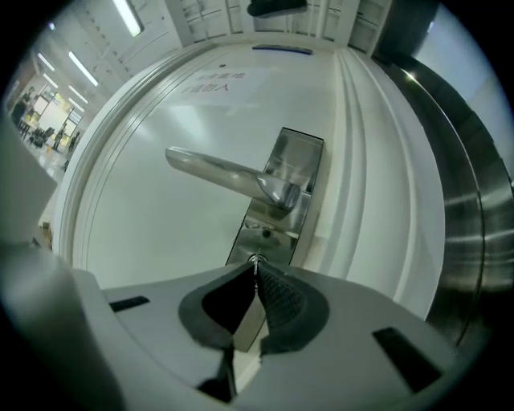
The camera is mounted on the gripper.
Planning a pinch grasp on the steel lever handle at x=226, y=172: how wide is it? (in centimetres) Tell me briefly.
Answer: Something like 2.1 centimetres.
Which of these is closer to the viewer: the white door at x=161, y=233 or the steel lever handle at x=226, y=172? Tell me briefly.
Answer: Should be the steel lever handle.
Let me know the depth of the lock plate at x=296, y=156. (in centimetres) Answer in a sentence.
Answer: That's 15.7 centimetres.
